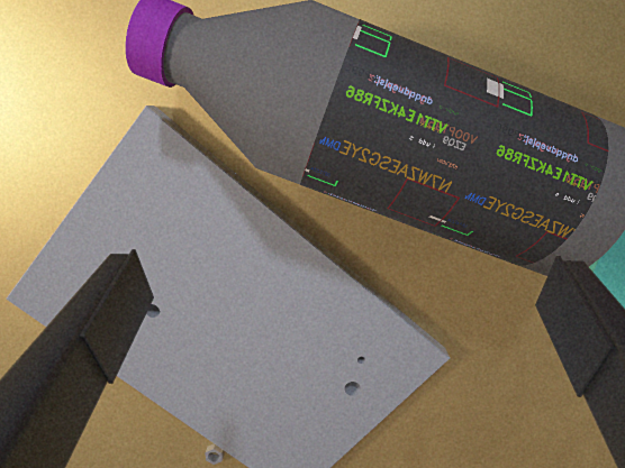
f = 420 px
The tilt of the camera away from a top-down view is 16 degrees.
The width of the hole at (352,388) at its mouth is 9 millimeters.
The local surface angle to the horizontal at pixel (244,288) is 0 degrees.
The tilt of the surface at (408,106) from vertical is 75 degrees.
